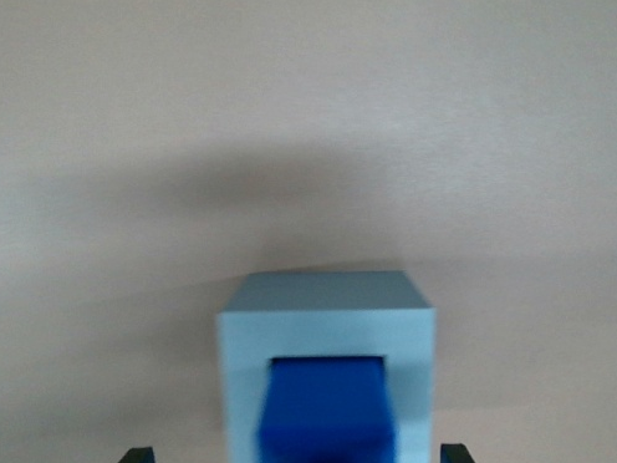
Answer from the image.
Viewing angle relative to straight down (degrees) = 6
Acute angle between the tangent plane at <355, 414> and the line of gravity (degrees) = 3
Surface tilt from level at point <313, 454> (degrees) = 3
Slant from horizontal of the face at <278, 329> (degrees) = 9
